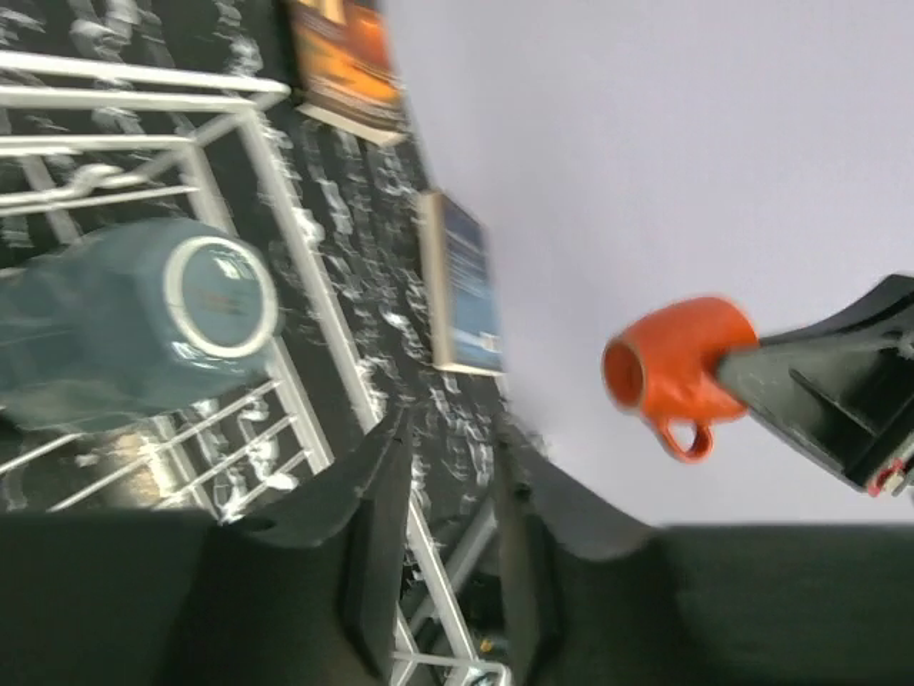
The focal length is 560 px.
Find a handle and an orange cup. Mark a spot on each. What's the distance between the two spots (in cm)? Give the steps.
Handle: pixel (703, 442), depth ≈ 28.5 cm
Orange cup: pixel (661, 360), depth ≈ 26.0 cm
Difference across the image ≈ 5.2 cm
Depth difference = 28.5 − 26.0 = 2.5 cm
Distance = √(difference across the image² + depth difference²) = √(5.2² + 2.5²) = 5.8 cm
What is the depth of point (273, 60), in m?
0.491
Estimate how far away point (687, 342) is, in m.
0.259
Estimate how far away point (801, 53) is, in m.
0.576
